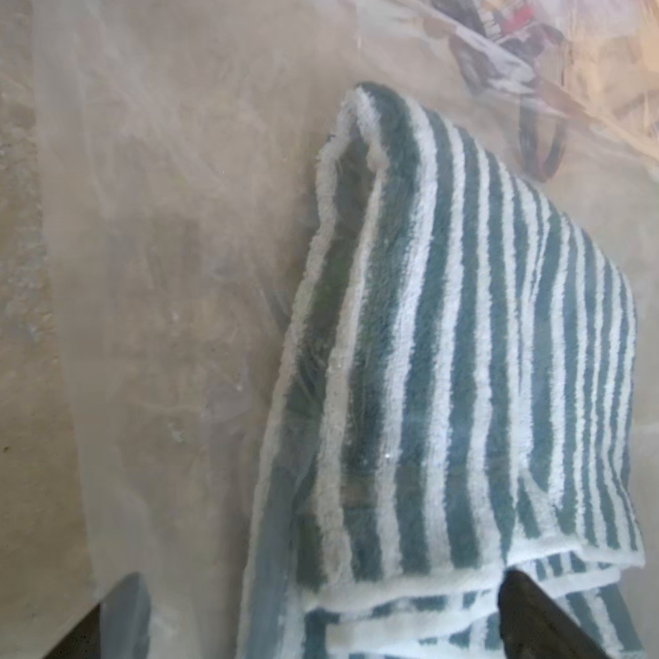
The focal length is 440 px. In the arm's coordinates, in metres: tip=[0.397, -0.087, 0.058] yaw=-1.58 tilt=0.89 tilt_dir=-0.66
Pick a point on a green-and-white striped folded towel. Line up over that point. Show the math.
Green-and-white striped folded towel: pixel (455, 372)
Going straight down, the gripper lands at: (244, 557)
Offset right in the picture ≈ 0.049 m
Offset up in the picture ≈ 0.050 m
Picture right, in the arm's axes = (cos(yaw), sin(yaw)) = (cos(-1.58), sin(-1.58)) = (-0.009, -1.000)
Picture up, in the arm's axes = (-sin(yaw), cos(yaw)) = (1.000, -0.009)
Move = offset right × picture right + offset up × picture up = 0.049 × (-0.009, -1.000) + 0.050 × (1.000, -0.009) = (0.050, -0.049) m
Goal = tip + move = (0.397, -0.087) + (0.050, -0.049) = (0.447, -0.136) m
Length of the move = √(0.050² + (-0.049)²) = 0.070 m
Lined up already (within 0.02 m)? 0.070 ≥ 0.02, so no
